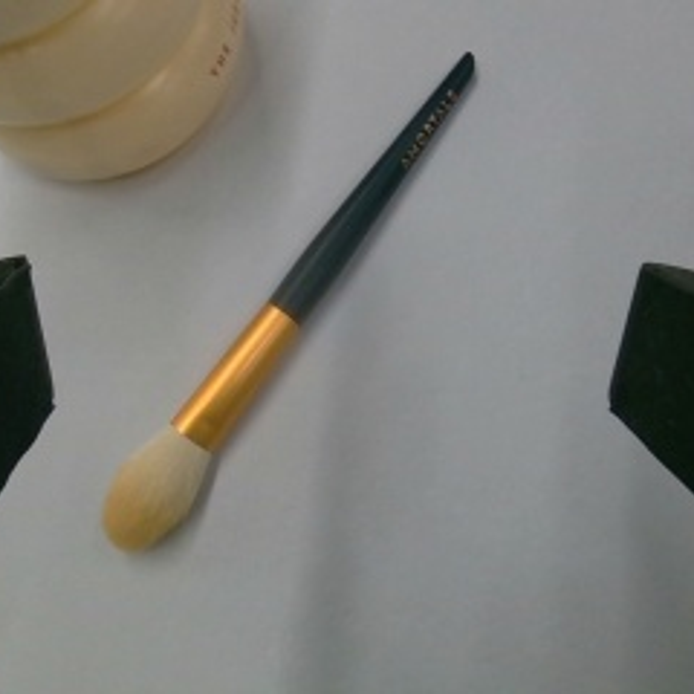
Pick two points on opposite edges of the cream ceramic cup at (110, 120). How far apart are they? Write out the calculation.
Physical span ≈ 8.2 cm
Endpoints: (31, 165), (242, 46)
Span in the image = √((242 − 31)² + (165 − 46)²) = 242 px
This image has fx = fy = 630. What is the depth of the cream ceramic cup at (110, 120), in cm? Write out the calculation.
Depth = focal length × physical span ÷ span in the image = 630 × 8.2 ÷ 242 = 21.3 cm
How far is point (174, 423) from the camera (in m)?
0.183
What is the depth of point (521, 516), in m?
0.166
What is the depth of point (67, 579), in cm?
18.9
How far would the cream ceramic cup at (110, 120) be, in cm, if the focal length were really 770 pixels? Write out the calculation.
Depth = focal length × physical span ÷ span in the image = 770 × 8.2 ÷ 242 = 26.1 cm
